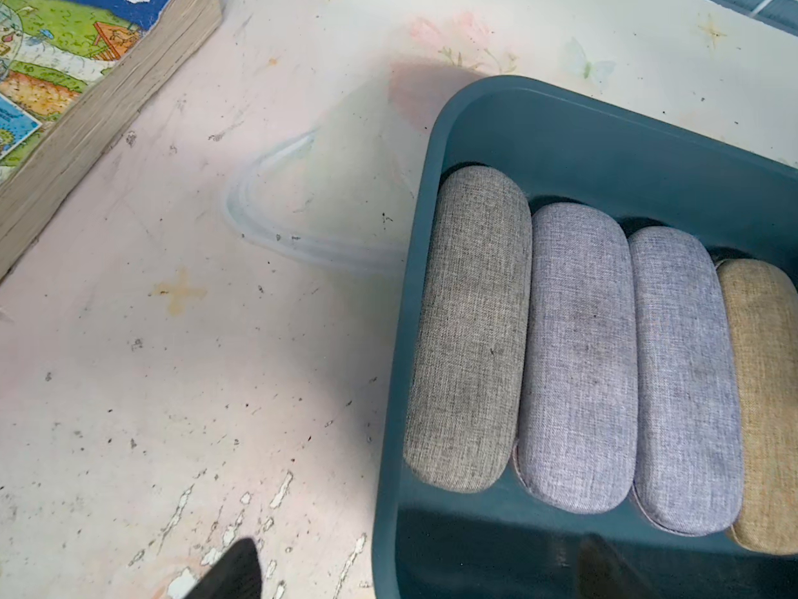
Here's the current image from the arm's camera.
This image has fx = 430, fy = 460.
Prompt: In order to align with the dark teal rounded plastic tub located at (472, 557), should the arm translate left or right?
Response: right

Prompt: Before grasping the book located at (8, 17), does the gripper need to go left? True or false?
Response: true

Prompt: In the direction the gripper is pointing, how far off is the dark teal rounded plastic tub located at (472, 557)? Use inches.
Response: 3.0

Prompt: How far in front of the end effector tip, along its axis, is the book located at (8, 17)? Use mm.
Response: 174

